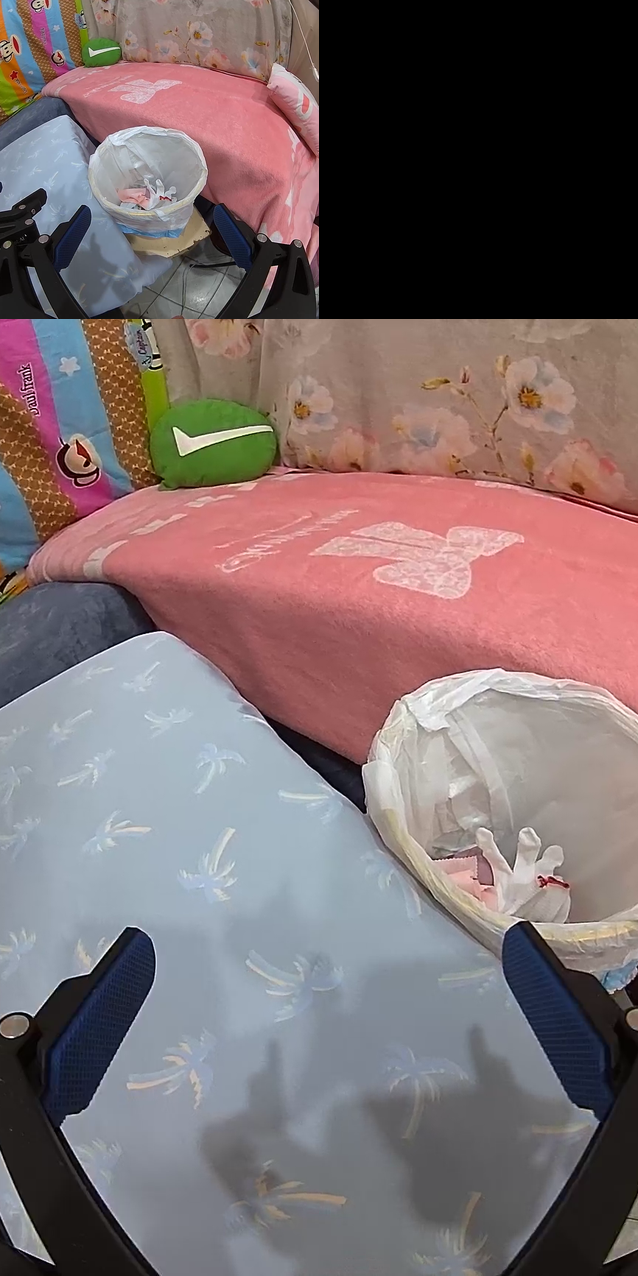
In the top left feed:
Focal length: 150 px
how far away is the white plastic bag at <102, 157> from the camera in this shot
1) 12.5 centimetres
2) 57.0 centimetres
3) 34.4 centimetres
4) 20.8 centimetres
3

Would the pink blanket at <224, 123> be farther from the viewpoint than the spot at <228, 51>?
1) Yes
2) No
2

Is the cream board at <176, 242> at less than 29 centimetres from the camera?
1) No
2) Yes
1

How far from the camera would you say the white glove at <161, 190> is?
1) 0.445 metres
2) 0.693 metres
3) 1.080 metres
1

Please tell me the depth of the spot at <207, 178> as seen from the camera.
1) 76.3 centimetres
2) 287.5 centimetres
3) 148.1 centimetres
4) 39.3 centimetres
4

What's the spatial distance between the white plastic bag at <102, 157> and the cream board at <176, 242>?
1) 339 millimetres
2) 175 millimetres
1

